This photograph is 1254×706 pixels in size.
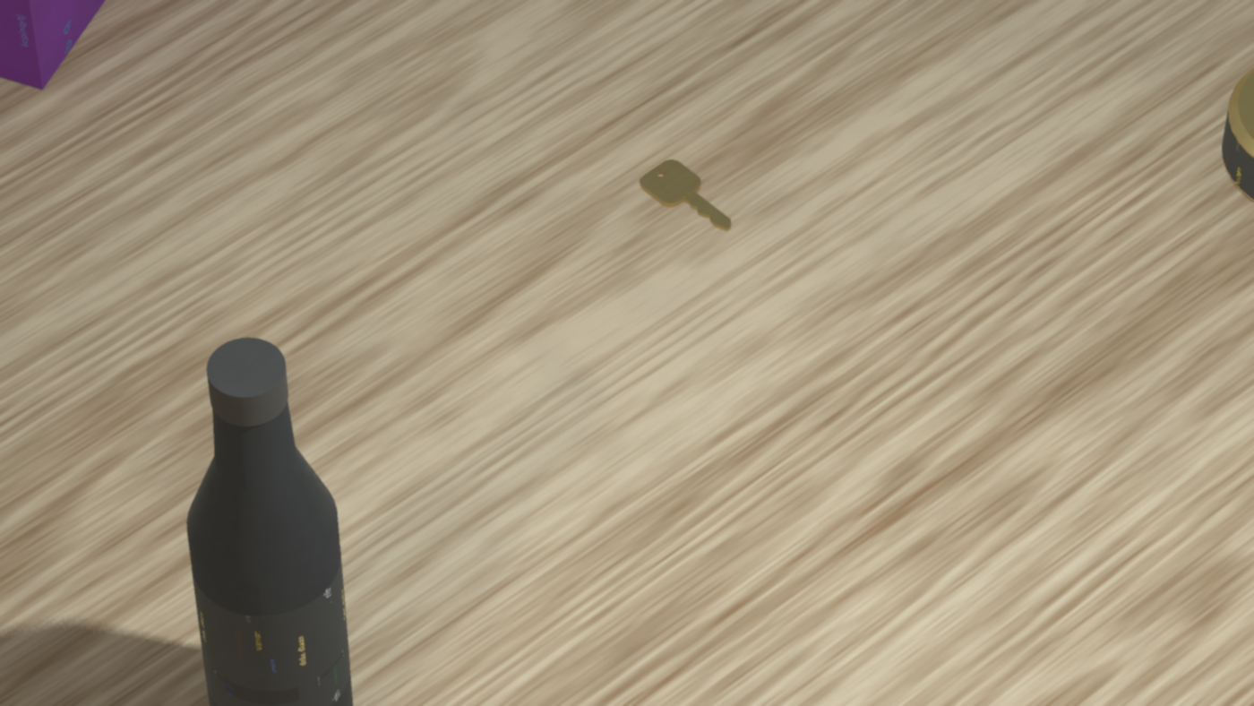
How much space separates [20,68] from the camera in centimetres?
190.5

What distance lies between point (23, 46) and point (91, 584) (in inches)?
12.25

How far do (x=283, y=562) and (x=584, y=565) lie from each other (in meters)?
0.216

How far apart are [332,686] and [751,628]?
0.638ft

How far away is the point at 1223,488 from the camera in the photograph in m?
1.750

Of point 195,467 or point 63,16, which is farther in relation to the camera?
point 63,16

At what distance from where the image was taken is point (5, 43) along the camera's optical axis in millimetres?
1895

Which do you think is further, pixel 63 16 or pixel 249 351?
pixel 63 16

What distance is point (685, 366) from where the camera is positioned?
1.796m

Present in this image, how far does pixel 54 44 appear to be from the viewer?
1907 mm

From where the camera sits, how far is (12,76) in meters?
1.912

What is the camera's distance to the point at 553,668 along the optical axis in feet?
5.523

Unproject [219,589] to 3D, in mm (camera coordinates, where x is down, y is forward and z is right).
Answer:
(93, 1552, -161)

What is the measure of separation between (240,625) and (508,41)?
463 mm

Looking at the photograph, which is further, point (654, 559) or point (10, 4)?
point (10, 4)

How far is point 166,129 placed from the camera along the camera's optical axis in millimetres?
1894

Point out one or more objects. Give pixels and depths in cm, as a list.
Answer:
- key (681, 191): 186.4 cm

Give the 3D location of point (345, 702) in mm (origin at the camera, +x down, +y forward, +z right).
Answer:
(145, 1634, -117)
